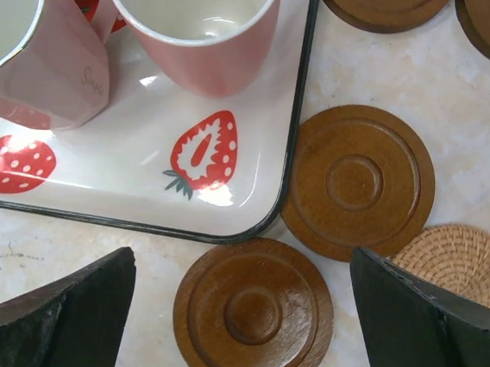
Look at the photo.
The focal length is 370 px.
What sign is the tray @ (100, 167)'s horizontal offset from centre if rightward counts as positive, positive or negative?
Negative
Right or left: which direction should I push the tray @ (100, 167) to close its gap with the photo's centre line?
Right
